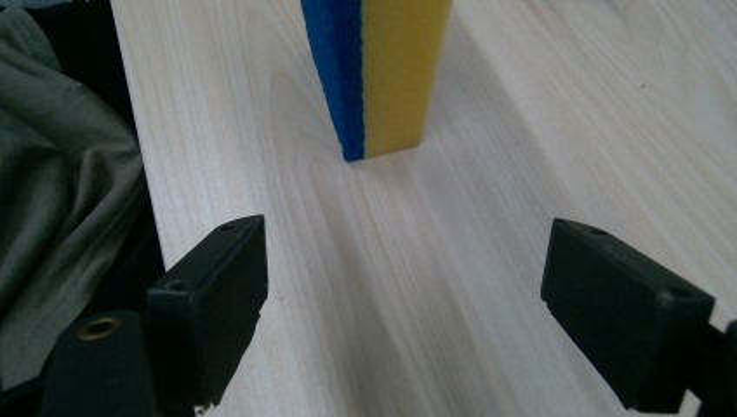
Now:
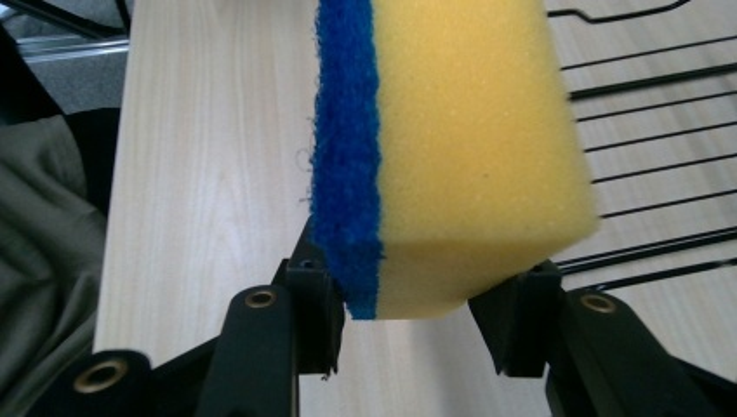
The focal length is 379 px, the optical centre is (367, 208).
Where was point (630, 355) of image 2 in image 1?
on the gripper
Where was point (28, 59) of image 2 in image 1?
out of view
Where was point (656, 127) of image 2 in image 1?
out of view
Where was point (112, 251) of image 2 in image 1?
[129, 45]
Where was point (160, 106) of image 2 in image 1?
out of view
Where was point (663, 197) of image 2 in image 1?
out of view
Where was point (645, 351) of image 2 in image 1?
on the gripper
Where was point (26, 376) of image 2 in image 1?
[57, 251]
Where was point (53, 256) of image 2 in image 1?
[48, 134]
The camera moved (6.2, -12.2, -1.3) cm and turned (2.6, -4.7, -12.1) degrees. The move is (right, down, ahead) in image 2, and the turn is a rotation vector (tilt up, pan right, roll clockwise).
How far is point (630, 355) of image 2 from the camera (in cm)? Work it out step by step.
Same point in image 1: it moves with the camera, so can't triangulate
Estimated depth ~ 5.5 cm
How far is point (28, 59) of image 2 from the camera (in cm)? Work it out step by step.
Same point in image 1: out of view, so can't triangulate
Estimated depth ~ 115.2 cm
